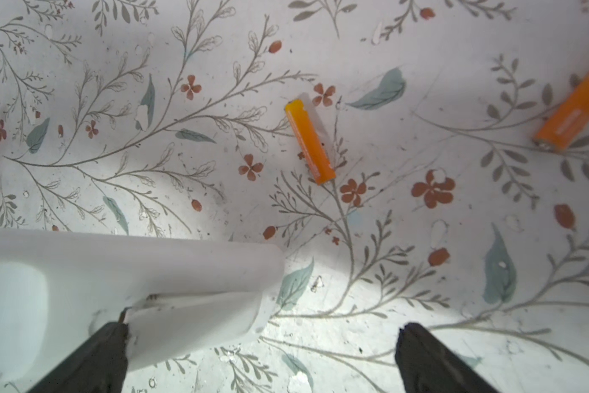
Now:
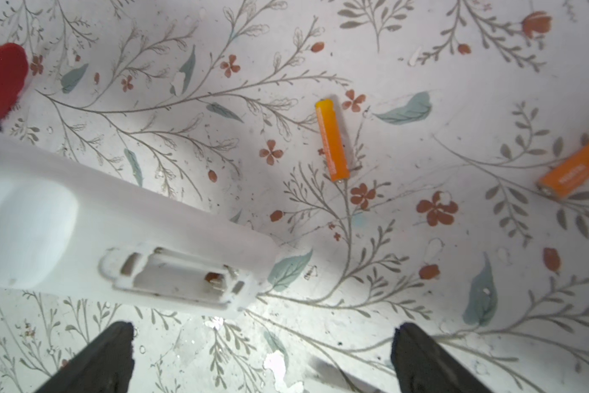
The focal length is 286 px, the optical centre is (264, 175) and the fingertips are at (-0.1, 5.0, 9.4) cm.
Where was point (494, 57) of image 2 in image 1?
[460, 15]
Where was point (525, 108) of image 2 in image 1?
[504, 61]
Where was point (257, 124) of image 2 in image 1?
[230, 141]
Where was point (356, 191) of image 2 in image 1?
[345, 189]
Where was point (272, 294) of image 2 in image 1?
[282, 314]
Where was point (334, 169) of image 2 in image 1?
[318, 171]
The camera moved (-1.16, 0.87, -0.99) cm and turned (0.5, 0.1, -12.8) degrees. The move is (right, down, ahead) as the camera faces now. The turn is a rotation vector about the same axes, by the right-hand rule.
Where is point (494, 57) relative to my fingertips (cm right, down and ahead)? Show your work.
Same point in image 1: (460, 15)
Lens distortion: small
Corrected for the turn = (460, 15) rotated by (-0.5, -0.1, 12.8) degrees = (489, 65)
Parallax in y = 65 - 57 = 8 px, too small to triangulate
Estimated depth ≈ 14.0 cm
Right of the camera ≈ 11.3 cm
Down from the camera ≈ -5.4 cm
Offset = (right, down, depth) - fingertips = (11.3, -5.4, 14.0) - (-0.1, 5.0, 9.4) = (11.4, -10.4, 4.6) cm
Is that point where the fingertips would close? no
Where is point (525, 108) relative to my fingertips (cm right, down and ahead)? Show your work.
Same point in image 1: (504, 61)
Lens distortion: small, but non-square pixels can throw off triangulation
Estimated depth ≈ 13.5 cm
Right of the camera ≈ 12.3 cm
Down from the camera ≈ -3.0 cm
Offset = (right, down, depth) - fingertips = (12.3, -3.0, 13.5) - (-0.1, 5.0, 9.4) = (12.4, -8.0, 4.1) cm
Is that point where the fingertips would close? no
